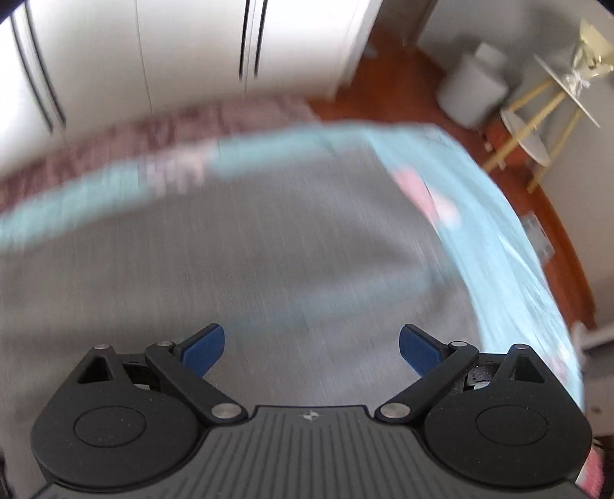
Operator: Which one is more distant from the lens: the grey bin located at (x=474, y=90) or the spot at pixel (x=271, y=84)?
Robot: The grey bin located at (x=474, y=90)
Operator: Which would the camera see as farther away: the spot at pixel (x=319, y=178) or the small side table located at (x=525, y=133)?
Robot: The small side table located at (x=525, y=133)
Operator: How do the spot at pixel (x=320, y=147) and the spot at pixel (x=431, y=303) compare, which is closer to the camera?
Robot: The spot at pixel (x=431, y=303)
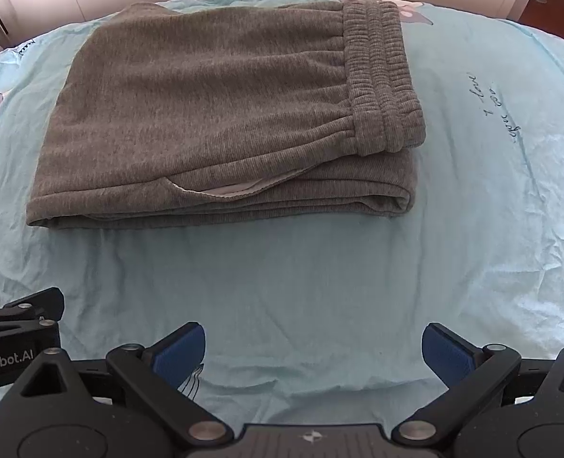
Operator: Which one is more distant from the lens: the spot at pixel (x=188, y=43) or the spot at pixel (x=292, y=156)?
Robot: The spot at pixel (x=188, y=43)
Operator: Which would the camera see as farther away: the spot at pixel (x=361, y=304) or the spot at pixel (x=447, y=371)?
Robot: The spot at pixel (x=361, y=304)
